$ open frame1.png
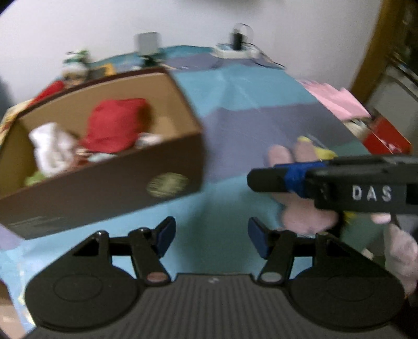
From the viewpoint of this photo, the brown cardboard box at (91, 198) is nineteen centimetres away.
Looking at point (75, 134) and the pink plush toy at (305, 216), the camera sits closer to the pink plush toy at (305, 216).
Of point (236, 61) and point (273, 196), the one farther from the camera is point (236, 61).
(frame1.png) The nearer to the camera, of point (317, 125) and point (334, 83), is point (317, 125).
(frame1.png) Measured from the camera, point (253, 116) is forty-one centimetres away.
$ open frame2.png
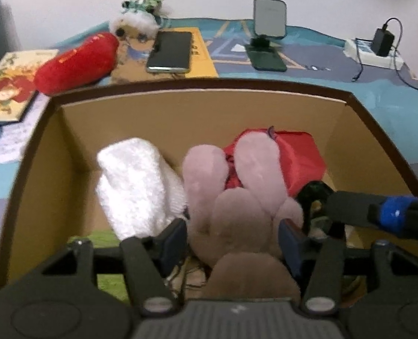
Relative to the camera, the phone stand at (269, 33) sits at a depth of forty-eight centimetres.
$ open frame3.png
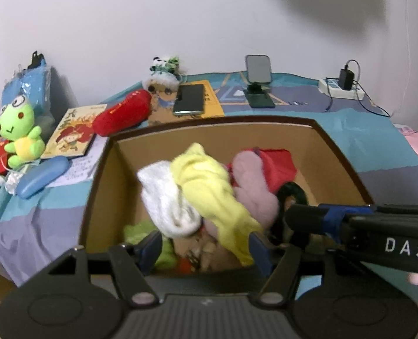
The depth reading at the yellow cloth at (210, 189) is twenty-two centimetres.
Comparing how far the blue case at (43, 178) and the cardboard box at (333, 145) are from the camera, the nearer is the cardboard box.
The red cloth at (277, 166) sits twenty-nine centimetres from the camera.
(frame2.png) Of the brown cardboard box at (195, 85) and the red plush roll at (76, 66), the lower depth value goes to the brown cardboard box.
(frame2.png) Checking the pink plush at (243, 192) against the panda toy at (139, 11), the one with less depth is the pink plush.
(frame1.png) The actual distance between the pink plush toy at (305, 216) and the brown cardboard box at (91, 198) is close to twenty-six centimetres.
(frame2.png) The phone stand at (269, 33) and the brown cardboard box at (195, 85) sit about thirty-two centimetres from each other.
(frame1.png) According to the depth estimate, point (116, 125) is twenty-six centimetres from the camera.
